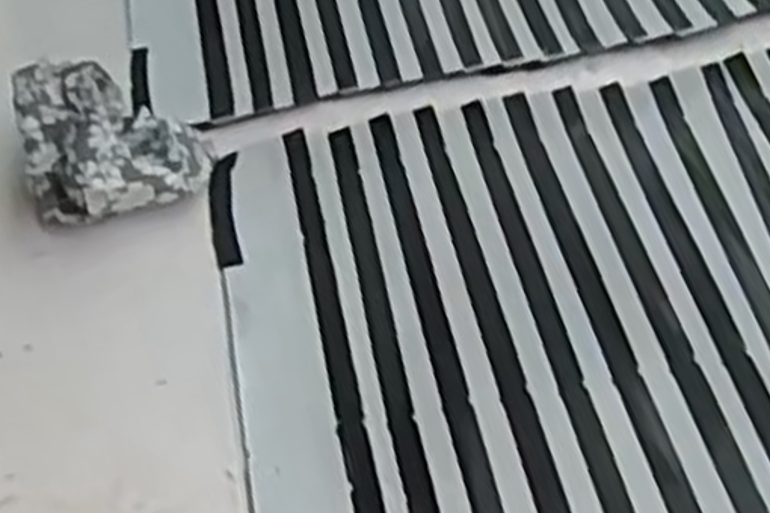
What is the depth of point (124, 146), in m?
0.396
